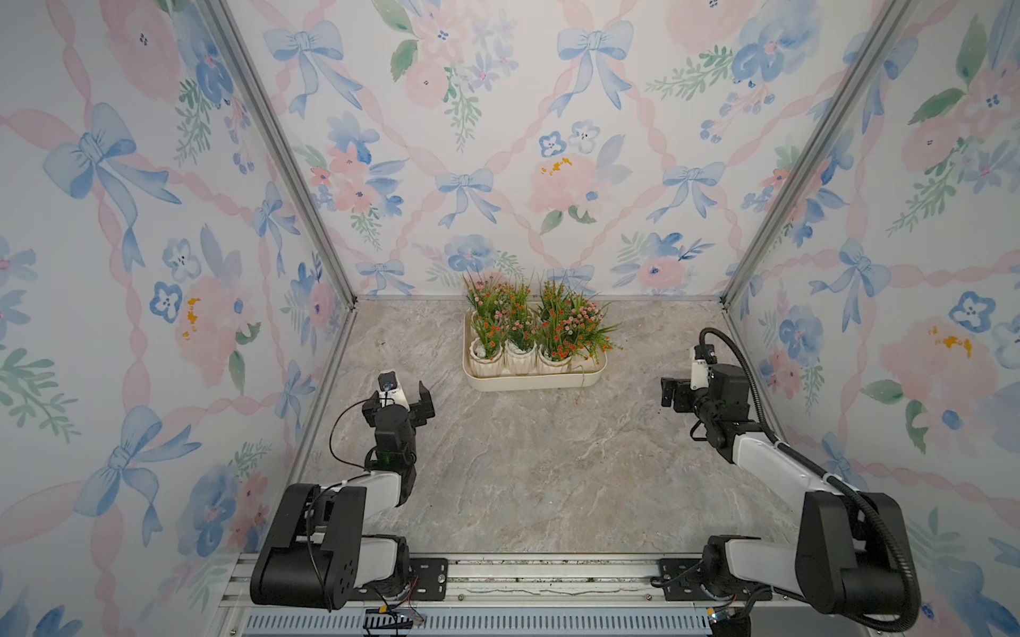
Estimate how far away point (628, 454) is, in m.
0.921
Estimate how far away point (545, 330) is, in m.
0.948
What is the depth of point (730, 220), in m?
1.062
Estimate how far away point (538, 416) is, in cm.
98.4
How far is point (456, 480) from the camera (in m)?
0.883
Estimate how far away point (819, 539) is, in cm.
43.7
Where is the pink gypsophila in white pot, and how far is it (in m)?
(485, 297), 1.001 m
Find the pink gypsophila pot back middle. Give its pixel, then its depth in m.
(521, 346), 1.031 m
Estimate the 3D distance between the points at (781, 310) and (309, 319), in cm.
124.5
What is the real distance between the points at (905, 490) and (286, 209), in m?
1.387
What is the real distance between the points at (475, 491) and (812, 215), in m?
1.007
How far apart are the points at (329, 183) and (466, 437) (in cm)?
70.8
